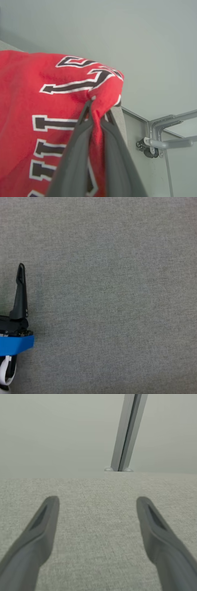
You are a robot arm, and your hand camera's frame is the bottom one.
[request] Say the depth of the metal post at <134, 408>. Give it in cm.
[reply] 57.2cm
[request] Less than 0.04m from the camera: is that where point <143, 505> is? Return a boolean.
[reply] false
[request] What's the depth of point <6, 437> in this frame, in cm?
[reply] 52.1cm
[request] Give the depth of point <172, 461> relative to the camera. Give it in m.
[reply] 0.678m
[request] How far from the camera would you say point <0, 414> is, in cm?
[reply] 48.9cm
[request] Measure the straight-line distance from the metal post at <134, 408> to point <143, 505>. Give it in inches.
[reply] 21.4in
